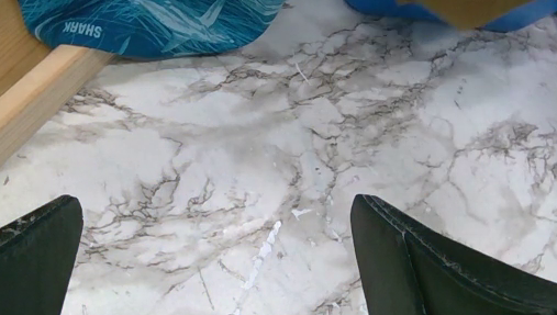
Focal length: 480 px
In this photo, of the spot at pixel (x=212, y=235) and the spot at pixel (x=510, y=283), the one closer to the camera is the spot at pixel (x=510, y=283).
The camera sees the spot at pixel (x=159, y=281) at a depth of thirty-three centimetres.
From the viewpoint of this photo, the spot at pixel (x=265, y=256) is thirty-seven centimetres away.
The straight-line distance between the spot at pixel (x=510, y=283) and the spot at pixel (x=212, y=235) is twenty-nine centimetres.
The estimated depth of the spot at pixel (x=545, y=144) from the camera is fifty-five centimetres.
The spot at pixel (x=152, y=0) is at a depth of thirty-four centimetres.
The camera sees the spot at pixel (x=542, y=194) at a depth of fifty-one centimetres.
